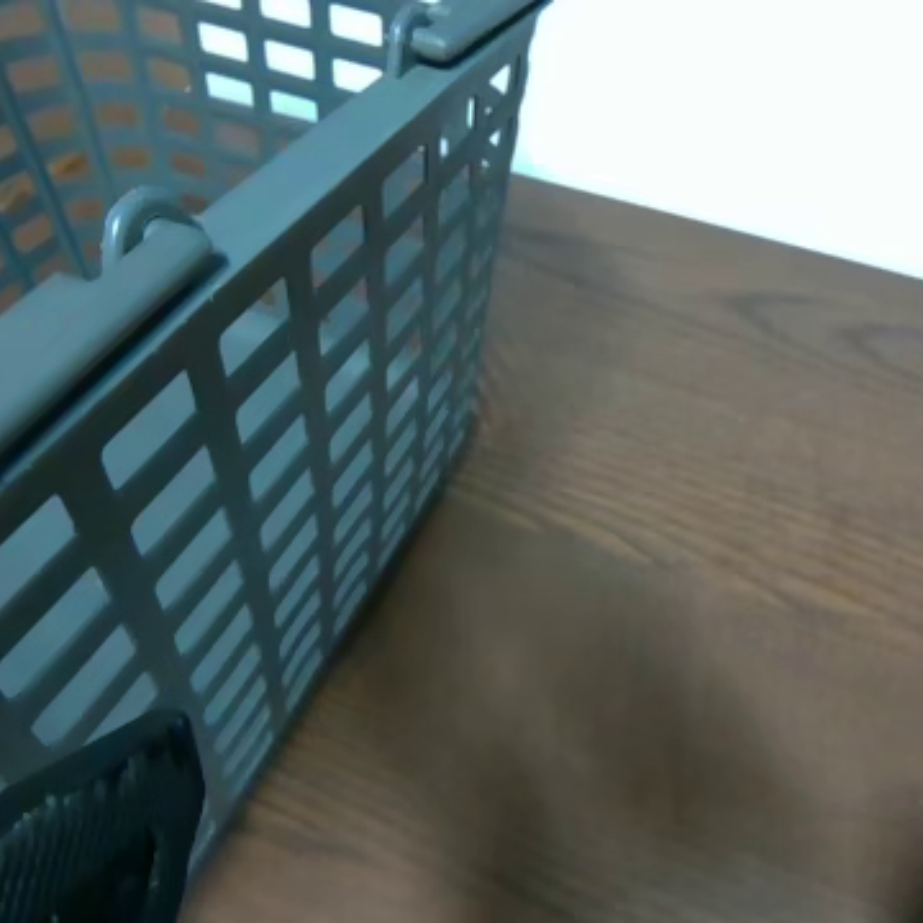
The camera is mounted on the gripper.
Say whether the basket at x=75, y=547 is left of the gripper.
Yep

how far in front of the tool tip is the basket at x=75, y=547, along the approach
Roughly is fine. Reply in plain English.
Only counting the approach direction, the basket at x=75, y=547 is forward of the fingertip plane by 2 inches.

